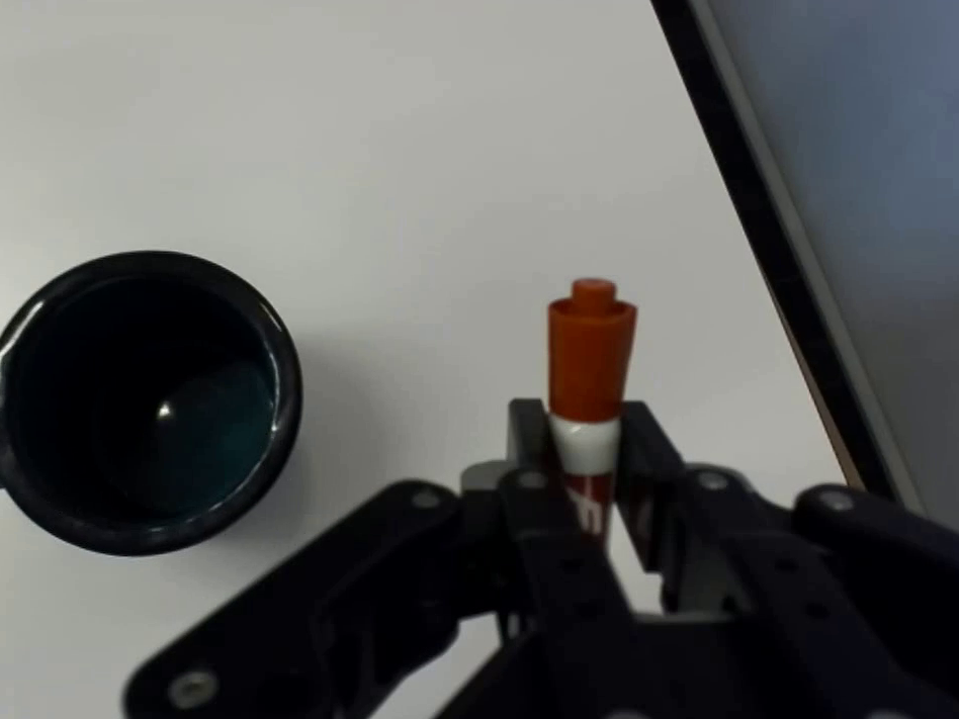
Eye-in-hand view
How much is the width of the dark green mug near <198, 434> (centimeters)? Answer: 10.2 cm
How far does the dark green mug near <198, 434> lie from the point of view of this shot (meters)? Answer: 0.334 m
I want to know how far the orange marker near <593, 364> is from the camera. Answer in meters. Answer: 0.148 m
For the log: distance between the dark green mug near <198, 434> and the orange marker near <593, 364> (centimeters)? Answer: 23.4 cm
